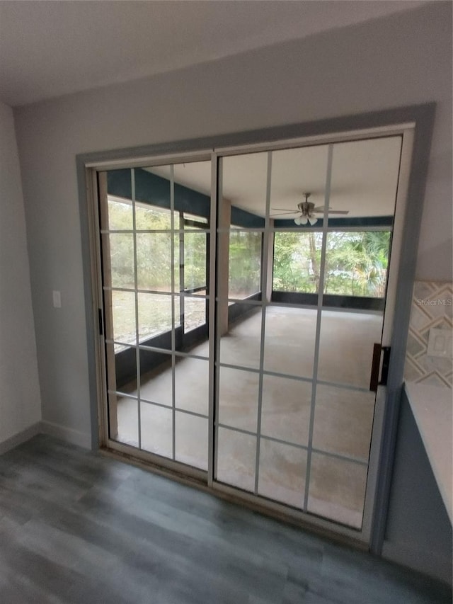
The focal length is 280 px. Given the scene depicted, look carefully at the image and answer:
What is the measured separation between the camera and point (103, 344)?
6.64 ft

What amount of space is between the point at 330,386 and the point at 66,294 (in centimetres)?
183

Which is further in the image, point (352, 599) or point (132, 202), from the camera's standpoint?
point (132, 202)

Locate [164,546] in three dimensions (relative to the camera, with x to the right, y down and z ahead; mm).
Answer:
(-314, 1241, 1436)

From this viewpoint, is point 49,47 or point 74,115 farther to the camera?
point 74,115

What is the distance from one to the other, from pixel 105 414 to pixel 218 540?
45.2 inches

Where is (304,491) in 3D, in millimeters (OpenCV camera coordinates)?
(477, 1167, 1742)

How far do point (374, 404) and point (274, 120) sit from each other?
1.50 m

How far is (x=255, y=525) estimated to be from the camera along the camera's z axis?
158 cm

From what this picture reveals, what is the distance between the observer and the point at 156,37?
130cm

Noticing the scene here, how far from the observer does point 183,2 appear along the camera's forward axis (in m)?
1.10

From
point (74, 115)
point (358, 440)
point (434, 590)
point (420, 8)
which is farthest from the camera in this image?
point (358, 440)

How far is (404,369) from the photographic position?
1308mm

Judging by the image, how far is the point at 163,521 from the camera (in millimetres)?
1572

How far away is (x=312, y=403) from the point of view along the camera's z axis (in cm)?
155

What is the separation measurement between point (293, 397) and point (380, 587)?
130cm

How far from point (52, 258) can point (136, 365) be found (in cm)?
97

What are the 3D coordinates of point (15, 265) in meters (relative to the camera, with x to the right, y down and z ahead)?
(-1.51, -0.26, 2.03)

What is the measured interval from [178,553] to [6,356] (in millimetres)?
1721

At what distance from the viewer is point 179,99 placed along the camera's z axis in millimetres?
1491

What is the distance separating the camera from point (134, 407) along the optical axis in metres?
2.16

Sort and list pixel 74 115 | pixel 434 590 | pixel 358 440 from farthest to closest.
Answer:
pixel 358 440 → pixel 74 115 → pixel 434 590

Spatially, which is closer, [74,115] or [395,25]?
[395,25]
